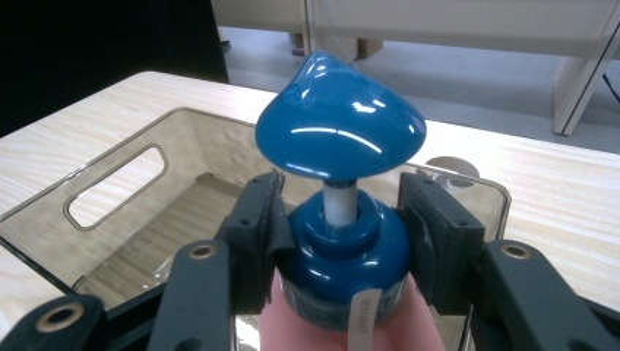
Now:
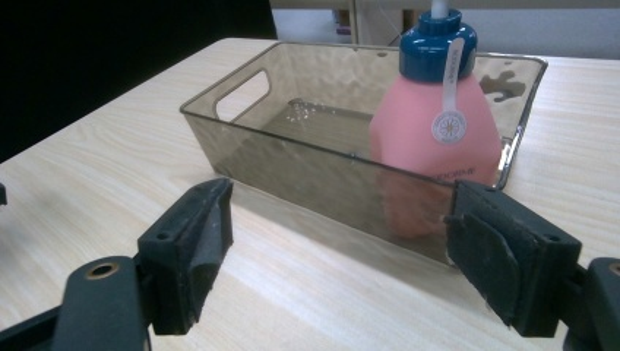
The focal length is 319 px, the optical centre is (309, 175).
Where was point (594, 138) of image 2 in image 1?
[558, 266]
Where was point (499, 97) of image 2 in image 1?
hidden
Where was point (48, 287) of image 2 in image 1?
out of view
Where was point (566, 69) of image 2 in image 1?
[519, 153]
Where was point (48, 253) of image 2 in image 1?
out of view
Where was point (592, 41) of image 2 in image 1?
[528, 80]
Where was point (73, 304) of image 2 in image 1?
on the gripper
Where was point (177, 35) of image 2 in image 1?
[107, 53]
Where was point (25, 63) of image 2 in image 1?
out of view
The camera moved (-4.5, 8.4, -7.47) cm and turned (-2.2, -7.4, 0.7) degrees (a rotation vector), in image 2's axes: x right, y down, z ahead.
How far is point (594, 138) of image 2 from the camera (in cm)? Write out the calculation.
Match in image 1: (558, 266)
Lens distortion: small
With the camera's turn undone = (558, 266) rotated by (2.2, 7.4, -0.7) degrees = (630, 259)
Disparity in y = 259 - 138 = 121 px
Pixels from centre = 259 - 175 = 84 px
Depth = (focal length * move down - pixels from centre * move ahead) / disparity = (319 * 8.4 - 84 * (-7.47)) / 121 = (2679.6 - (-627.48)) / 121 = 3307.08 / 121 = 27.3 cm
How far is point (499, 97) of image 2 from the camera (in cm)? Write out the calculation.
Match in image 1: hidden, so can't triangulate
Depth by eye: about 26.9 cm
